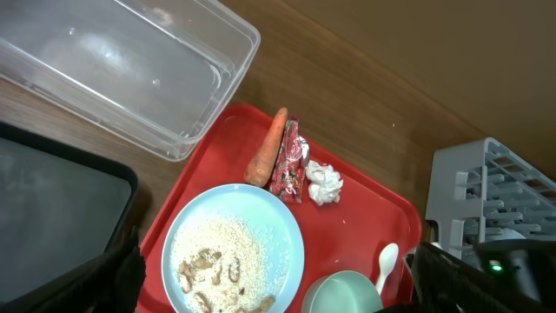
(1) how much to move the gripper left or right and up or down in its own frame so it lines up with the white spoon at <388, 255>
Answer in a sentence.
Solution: Shift 18.1 cm right and 27.5 cm down.
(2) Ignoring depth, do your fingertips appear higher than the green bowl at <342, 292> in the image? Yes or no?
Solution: Yes.
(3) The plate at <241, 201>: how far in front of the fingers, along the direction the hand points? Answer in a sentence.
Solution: It's 25.3 cm.
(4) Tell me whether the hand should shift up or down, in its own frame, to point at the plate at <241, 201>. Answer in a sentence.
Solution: It's down.
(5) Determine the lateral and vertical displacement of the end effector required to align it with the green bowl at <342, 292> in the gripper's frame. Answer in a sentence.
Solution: Go 9.4 cm right and 28.7 cm down.
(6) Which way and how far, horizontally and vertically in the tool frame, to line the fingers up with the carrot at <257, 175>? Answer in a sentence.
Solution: Shift 2.9 cm left and 11.8 cm down.
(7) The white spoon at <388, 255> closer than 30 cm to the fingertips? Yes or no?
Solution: no
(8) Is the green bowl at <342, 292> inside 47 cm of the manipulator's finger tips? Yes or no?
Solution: yes
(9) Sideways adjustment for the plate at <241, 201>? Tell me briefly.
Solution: 5.1 cm left.
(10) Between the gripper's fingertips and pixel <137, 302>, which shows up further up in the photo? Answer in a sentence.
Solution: In the photo, the gripper's fingertips appear further up.
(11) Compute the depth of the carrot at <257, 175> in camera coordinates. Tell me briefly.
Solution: About 38.3 cm from the camera.
